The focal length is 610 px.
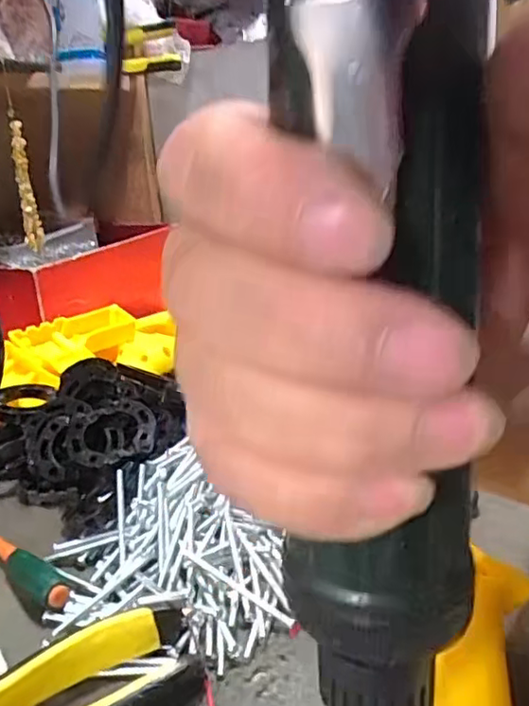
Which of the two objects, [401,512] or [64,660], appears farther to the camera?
[64,660]

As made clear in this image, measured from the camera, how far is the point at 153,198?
853mm

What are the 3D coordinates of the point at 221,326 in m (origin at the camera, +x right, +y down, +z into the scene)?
(-0.007, -0.005, 0.105)

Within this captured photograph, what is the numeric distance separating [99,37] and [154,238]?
25.2 cm

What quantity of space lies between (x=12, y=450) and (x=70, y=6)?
1.805 feet

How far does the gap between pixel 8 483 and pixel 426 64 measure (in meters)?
0.409

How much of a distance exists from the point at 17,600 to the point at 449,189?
0.314 meters

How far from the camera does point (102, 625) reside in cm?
27.0

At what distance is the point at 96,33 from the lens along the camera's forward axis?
713 mm

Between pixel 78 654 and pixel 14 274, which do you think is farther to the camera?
pixel 14 274

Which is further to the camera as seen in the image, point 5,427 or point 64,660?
point 5,427

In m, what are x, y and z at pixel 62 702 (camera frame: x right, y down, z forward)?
(-0.086, 0.147, 0.262)

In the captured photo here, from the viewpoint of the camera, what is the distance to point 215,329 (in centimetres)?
10.6

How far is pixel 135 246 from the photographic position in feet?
2.413

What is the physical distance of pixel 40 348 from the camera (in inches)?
24.13

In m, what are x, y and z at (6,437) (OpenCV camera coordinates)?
(-0.192, 0.062, 0.446)

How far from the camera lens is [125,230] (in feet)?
2.751

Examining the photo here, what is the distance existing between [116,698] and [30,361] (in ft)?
1.233

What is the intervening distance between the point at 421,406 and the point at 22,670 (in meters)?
0.231

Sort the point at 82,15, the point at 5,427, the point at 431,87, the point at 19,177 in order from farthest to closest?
the point at 82,15 → the point at 19,177 → the point at 5,427 → the point at 431,87

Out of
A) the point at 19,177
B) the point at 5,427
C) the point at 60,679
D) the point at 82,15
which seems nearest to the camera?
the point at 60,679

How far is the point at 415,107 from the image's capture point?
0.312 ft

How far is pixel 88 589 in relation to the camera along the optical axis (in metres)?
0.323
